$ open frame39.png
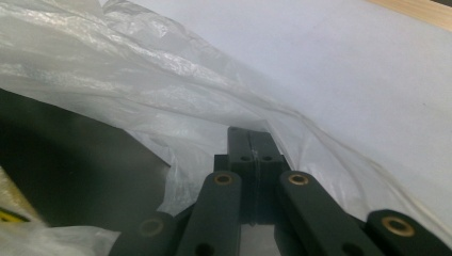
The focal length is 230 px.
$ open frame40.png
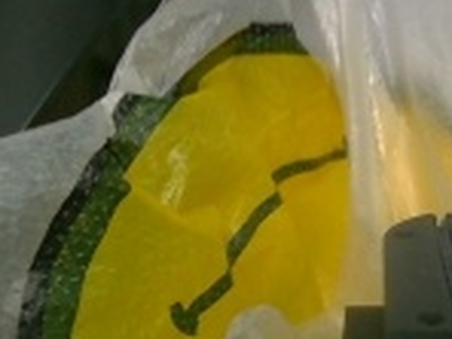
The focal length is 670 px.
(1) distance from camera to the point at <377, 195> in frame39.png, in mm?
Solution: 118 millimeters.
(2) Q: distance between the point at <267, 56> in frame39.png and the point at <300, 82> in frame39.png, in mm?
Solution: 38 millimeters.
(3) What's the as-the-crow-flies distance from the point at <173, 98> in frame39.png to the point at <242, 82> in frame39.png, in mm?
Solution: 57 millimeters.
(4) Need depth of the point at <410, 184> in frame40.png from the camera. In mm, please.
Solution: 123 millimeters.
